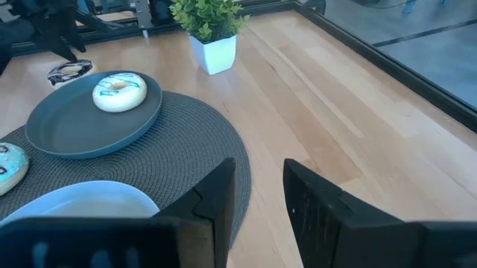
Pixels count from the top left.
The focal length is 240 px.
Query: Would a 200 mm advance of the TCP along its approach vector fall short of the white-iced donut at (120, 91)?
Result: yes
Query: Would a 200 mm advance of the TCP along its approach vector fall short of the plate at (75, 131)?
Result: yes
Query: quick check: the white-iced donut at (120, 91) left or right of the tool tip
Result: left
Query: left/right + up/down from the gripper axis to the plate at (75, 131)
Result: left by 0.261 m / down by 0.069 m
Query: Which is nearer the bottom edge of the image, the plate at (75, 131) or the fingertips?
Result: the fingertips
